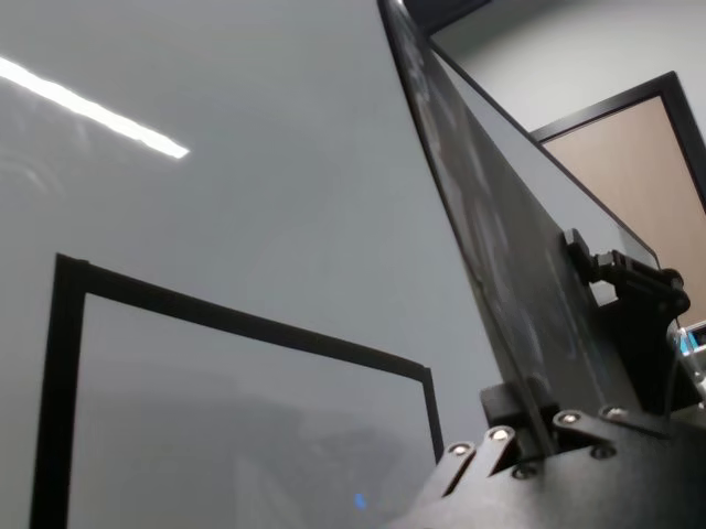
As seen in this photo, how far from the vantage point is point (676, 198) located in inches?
69.33

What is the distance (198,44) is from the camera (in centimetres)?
42.8

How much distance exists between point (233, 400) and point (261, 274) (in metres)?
0.087

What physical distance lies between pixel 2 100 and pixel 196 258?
122 mm

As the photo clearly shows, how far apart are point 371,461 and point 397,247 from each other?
20.2 cm

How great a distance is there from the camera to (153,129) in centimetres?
38.1

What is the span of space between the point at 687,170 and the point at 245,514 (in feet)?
5.733

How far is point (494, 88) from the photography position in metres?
2.219

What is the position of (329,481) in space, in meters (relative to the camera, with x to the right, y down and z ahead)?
(-0.019, 0.125, 0.407)

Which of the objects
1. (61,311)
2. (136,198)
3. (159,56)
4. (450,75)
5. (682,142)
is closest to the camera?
(61,311)

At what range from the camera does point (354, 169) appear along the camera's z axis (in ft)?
1.846

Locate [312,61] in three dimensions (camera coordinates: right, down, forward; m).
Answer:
(-0.040, -0.181, 0.557)

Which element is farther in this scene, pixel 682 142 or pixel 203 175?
pixel 682 142

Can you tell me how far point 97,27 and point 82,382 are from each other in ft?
0.641

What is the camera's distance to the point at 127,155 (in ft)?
1.180

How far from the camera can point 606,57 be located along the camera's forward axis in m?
2.043

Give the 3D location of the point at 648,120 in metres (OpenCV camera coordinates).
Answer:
(0.804, -0.438, 1.872)

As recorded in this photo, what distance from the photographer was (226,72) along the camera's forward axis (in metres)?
0.448

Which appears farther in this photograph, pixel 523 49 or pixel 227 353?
pixel 523 49

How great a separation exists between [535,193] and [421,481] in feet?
1.958

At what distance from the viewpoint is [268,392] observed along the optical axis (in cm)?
38.8

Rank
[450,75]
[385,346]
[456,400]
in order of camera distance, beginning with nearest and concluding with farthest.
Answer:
[385,346], [456,400], [450,75]
